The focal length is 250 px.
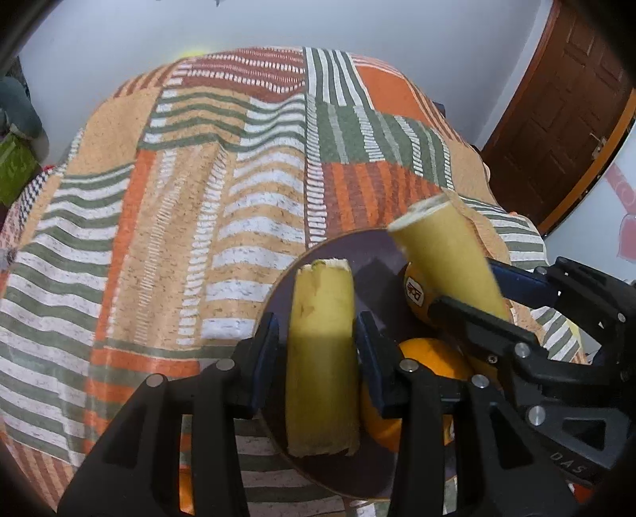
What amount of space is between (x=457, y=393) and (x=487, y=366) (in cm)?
4.7

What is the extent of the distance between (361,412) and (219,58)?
0.449 metres

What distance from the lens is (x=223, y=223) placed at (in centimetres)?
17.9

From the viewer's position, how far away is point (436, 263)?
0.096 metres

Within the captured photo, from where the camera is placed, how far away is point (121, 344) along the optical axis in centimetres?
11.0

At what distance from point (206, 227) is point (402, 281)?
15.6 cm

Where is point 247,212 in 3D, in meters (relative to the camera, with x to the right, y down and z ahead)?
(-0.054, -0.033, 0.176)

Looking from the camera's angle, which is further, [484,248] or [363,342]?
[484,248]

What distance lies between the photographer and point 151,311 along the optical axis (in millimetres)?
135

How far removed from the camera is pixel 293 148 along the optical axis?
217mm

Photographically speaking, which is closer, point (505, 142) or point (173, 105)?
point (173, 105)

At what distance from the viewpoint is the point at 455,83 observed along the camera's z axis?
1101 mm

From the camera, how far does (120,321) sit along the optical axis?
0.379 ft

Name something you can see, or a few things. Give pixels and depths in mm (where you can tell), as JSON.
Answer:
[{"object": "dark round plate", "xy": [369, 254], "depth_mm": 172}, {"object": "wooden door", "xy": [557, 111]}, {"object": "sticker", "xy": [413, 292], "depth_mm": 145}]

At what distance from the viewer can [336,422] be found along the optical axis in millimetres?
94

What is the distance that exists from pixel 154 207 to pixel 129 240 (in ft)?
0.115

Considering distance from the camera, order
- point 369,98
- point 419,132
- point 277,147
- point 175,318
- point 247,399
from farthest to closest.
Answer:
point 369,98, point 419,132, point 277,147, point 175,318, point 247,399

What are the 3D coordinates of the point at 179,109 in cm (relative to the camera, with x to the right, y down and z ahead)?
(-15.9, -16.7, 20.8)
